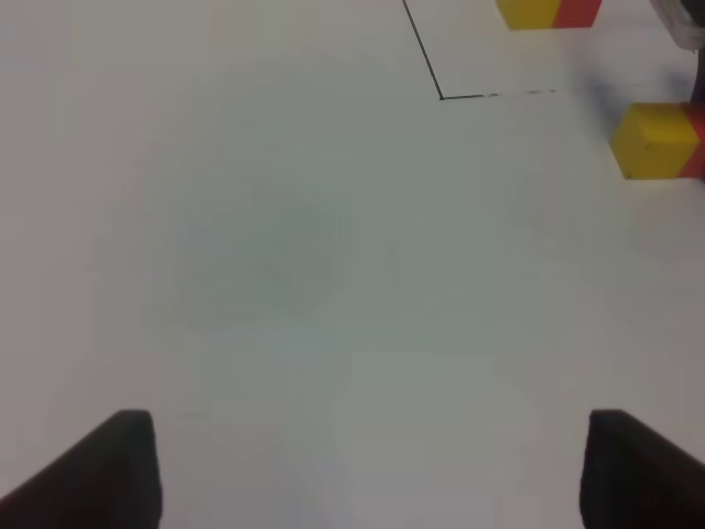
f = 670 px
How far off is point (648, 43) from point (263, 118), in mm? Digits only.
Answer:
334
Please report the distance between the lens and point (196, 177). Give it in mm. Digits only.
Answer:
446
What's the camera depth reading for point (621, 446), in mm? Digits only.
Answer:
109
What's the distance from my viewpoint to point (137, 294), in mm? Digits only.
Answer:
387
